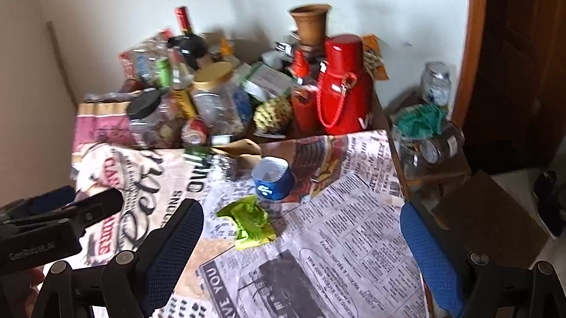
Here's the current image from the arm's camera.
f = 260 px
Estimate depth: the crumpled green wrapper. It's 38.6 cm away.
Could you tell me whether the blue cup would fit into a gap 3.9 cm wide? nope
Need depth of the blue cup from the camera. It's 41.7 cm away.
